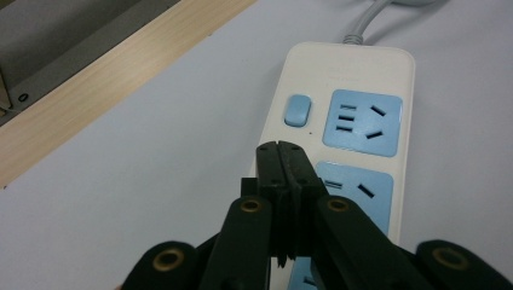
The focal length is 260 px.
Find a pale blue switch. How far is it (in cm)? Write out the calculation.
Pixel: (297, 110)
Opposite edges: (287, 108), (307, 113)
Size in pixels = √((307 − 287)² + (113 − 108)²) = 21 px
Physical size ≈ 1.1 cm
Depth = focal length × physical size ÷ size in pixels = 260 × 1.1 ÷ 21 = 13.6 cm
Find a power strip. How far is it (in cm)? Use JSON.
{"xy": [345, 121], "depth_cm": 13.4}
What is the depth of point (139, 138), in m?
0.195
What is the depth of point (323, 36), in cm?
20.3
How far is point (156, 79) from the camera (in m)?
0.219
